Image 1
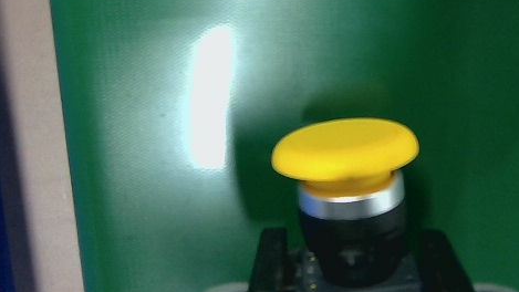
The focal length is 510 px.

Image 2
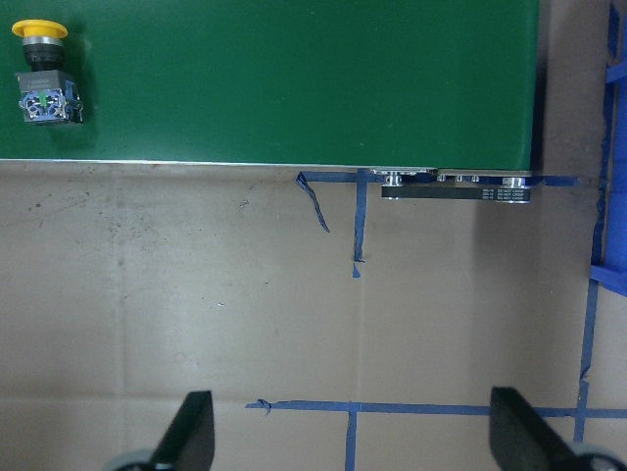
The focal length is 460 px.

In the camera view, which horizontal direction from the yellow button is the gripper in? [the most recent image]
right

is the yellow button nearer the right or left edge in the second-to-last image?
right

